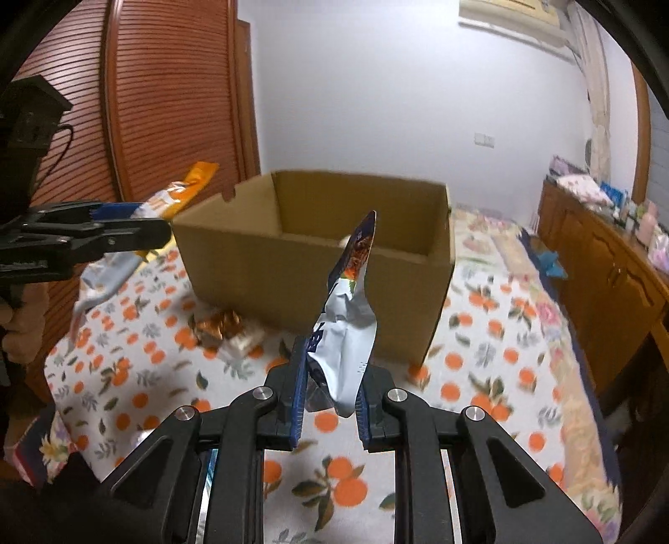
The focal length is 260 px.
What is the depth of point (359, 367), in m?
0.092
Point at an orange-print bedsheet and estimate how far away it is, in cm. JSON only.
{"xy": [500, 354], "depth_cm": 23.1}
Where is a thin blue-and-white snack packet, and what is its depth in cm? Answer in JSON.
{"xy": [340, 344], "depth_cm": 9.9}
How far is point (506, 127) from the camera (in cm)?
135.3
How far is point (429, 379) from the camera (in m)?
0.221
